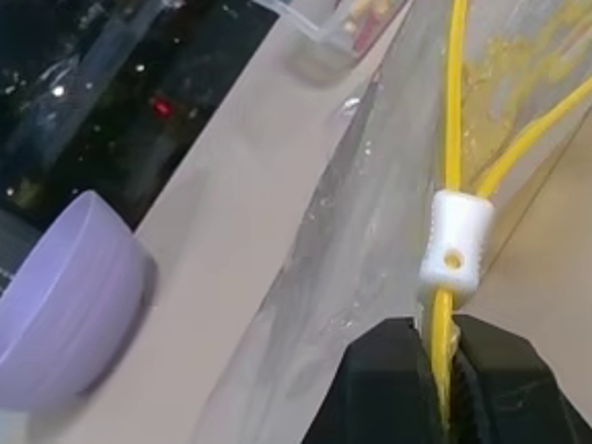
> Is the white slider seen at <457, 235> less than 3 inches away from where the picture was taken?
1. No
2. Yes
1
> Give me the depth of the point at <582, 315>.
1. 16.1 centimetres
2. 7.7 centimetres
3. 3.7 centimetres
1
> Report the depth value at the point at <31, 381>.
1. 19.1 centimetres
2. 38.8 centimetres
2
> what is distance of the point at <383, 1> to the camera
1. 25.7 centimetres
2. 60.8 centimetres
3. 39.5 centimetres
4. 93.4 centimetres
3
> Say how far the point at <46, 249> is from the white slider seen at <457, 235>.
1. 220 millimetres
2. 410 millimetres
2
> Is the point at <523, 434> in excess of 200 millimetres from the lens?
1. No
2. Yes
1
